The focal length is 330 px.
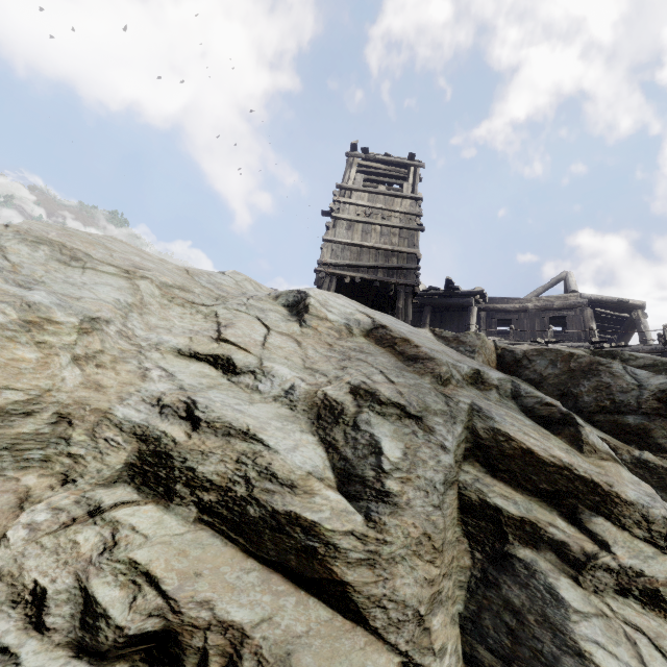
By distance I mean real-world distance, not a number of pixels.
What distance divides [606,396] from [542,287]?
18090mm

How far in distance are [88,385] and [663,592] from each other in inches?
193

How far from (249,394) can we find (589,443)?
3455 millimetres

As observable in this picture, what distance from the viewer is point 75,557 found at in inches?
79.1

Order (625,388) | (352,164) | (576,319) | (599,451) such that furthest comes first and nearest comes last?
1. (576,319)
2. (352,164)
3. (625,388)
4. (599,451)

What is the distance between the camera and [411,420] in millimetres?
2930

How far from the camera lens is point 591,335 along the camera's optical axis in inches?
551

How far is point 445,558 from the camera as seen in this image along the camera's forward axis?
272 centimetres

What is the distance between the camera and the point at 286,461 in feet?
7.89

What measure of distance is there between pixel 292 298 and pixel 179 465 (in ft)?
8.44

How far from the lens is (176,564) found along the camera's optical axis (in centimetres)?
209

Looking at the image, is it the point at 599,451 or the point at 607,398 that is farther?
the point at 607,398

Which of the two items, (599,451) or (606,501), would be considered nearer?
(606,501)

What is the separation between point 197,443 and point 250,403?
563mm

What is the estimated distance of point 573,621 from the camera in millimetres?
2541

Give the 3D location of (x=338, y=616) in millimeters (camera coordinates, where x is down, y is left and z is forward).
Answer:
(1931, -32, 2275)

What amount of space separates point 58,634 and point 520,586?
10.7 ft

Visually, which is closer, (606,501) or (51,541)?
(51,541)

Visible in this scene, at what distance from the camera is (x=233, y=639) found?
75.5 inches

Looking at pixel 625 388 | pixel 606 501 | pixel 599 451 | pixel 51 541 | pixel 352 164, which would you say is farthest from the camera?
pixel 352 164

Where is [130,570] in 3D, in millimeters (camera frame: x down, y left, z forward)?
(1417, 1211, 1993)

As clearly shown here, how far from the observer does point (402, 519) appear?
251 centimetres

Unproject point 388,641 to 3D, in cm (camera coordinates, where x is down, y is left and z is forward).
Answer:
(209, -37, 226)
